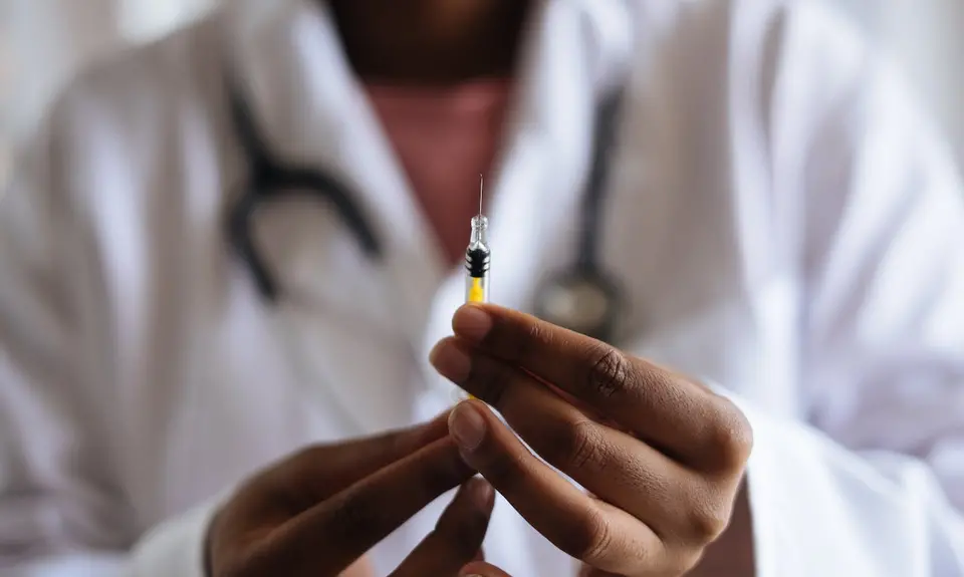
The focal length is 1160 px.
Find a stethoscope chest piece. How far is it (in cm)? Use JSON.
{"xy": [580, 303], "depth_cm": 57.4}
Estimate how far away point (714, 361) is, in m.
0.565
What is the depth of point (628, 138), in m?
0.619
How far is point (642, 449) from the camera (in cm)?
35.9
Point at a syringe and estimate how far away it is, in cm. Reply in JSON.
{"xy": [477, 257], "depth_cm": 36.8}
